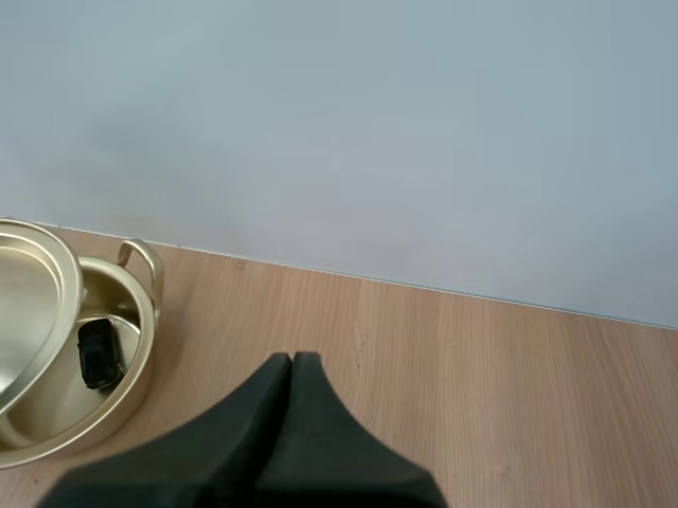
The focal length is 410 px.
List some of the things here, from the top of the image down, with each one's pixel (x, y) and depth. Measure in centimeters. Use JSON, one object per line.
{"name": "gold pot lid", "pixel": [41, 277], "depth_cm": 27.0}
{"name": "small black object", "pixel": [100, 354], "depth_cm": 35.4}

